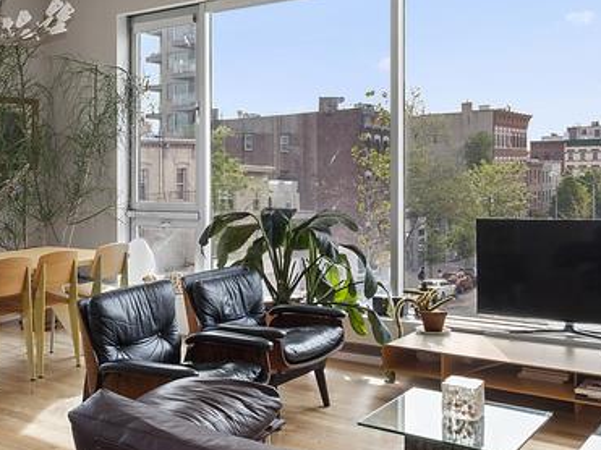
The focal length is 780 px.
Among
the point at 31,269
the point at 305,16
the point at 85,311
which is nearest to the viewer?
the point at 85,311

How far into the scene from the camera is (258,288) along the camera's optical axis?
4.73 meters

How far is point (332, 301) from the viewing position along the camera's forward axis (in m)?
5.24

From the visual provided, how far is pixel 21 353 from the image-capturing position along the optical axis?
5.51 metres

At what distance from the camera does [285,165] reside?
6104 millimetres

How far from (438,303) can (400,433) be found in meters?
2.32

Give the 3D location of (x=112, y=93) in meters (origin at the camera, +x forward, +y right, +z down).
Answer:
(6.63, -1.64, -1.15)

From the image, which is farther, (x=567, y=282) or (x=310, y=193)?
(x=310, y=193)

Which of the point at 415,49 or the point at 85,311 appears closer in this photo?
the point at 85,311

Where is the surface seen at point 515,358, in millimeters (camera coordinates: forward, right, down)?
(4690, 1136, 727)

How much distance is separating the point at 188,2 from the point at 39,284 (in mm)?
2674

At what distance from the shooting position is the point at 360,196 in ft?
19.0

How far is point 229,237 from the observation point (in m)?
5.33

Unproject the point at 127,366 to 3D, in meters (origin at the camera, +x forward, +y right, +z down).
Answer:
(3.35, -0.76, 0.61)

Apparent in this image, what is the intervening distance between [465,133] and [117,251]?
2.49m

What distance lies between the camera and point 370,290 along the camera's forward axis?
16.8 ft

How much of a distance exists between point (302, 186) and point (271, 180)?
278 millimetres

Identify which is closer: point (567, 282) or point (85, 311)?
point (85, 311)

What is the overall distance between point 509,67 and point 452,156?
65 centimetres

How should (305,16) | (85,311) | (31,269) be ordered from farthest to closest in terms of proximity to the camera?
(305,16) → (31,269) → (85,311)

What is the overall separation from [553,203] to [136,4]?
3.57 meters

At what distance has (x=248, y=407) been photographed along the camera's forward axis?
2547mm

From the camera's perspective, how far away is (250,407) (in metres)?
2.56
